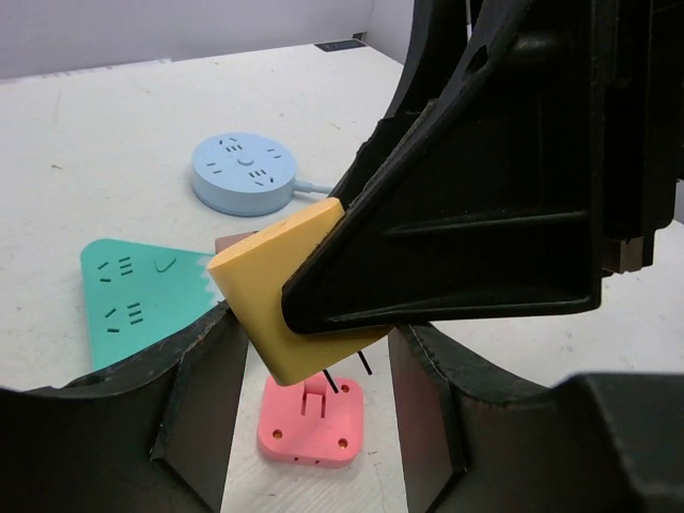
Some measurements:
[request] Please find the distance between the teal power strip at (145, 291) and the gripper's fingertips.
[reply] 171 millimetres
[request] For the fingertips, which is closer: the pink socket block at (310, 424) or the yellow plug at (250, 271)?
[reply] The yellow plug
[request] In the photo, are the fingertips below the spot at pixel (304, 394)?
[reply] No
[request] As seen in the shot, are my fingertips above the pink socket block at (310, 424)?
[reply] Yes
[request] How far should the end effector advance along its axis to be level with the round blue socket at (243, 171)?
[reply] 233 millimetres
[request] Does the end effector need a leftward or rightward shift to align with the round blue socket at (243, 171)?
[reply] Left
